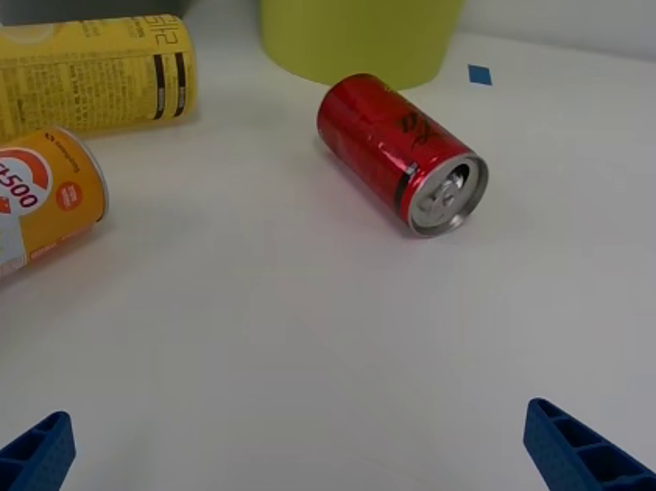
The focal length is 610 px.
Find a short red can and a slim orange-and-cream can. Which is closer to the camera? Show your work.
Short red can: pixel (402, 151), depth ≈ 32.4 cm
Slim orange-and-cream can: pixel (7, 214), depth ≈ 25.4 cm
Comparison: 25.4 < 32.4
Answer: slim orange-and-cream can
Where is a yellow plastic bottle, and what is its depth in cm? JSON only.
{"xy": [61, 70], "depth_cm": 34.1}
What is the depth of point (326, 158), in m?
0.395
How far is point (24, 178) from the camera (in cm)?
26.2
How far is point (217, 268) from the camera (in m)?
0.304
